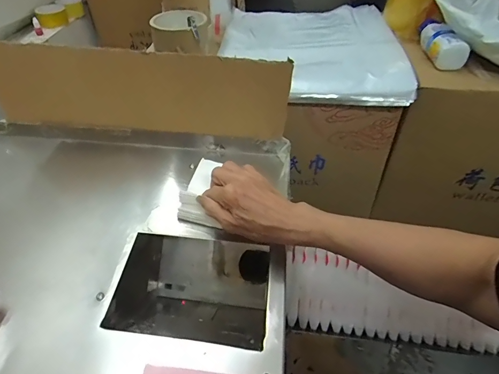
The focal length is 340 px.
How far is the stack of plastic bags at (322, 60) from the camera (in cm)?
70.6
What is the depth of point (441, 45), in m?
0.595
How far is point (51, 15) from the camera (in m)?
1.090
